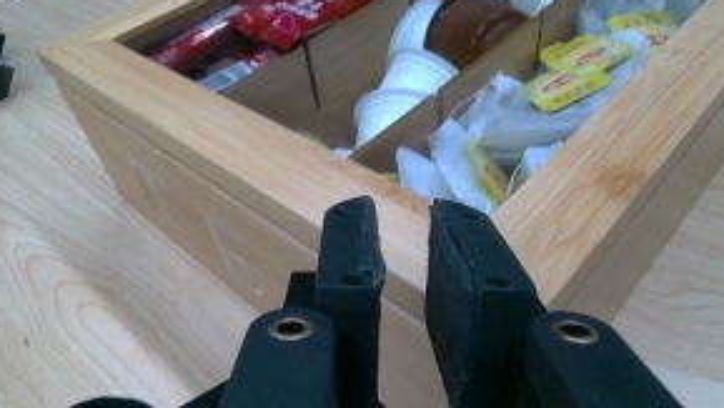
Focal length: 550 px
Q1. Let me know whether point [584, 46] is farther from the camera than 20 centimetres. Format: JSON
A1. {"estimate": true}

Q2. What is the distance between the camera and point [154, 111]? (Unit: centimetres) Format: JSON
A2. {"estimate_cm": 18.3}

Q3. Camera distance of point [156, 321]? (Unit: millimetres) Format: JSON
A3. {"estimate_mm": 230}

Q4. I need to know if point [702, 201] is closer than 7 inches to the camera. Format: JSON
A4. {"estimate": false}

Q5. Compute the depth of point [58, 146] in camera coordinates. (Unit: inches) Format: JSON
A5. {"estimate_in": 13.3}

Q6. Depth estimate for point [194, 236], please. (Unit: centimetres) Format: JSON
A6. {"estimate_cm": 22.9}

